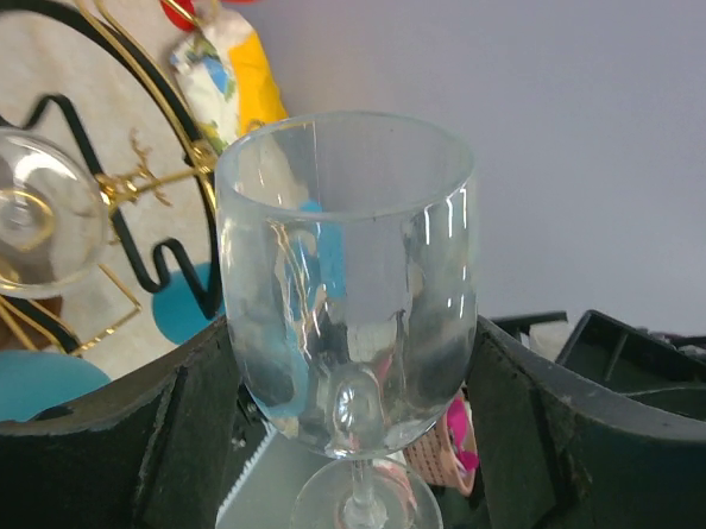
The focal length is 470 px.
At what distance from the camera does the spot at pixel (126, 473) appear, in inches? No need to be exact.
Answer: Depth: 3 inches.
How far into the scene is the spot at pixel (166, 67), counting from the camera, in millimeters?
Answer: Somewhere near 655 millimeters.
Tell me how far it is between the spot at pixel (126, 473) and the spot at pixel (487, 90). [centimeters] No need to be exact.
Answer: Close to 82 centimeters.
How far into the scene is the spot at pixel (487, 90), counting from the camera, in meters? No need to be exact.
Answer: Roughly 0.77 meters from the viewpoint.
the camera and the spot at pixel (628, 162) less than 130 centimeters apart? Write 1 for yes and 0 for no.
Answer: 1
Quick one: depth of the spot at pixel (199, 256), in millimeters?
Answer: I'd say 668 millimeters.
